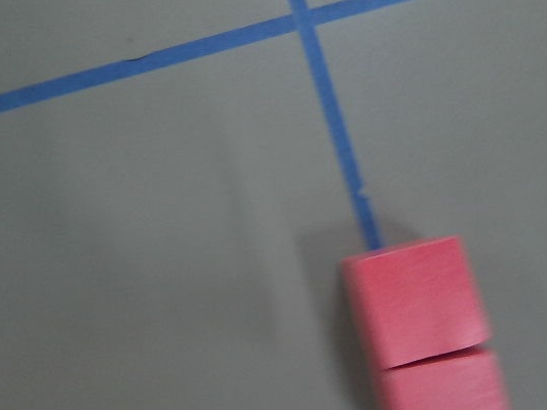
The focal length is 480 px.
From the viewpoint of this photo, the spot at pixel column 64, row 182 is 27 cm away.
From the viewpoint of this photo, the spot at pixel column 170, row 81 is 27 cm away.
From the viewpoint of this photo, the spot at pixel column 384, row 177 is 27 cm away.
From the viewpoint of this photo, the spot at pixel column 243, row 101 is 27 cm away.
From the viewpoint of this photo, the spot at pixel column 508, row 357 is 26 cm away.
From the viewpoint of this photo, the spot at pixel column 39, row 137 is 27 cm away.
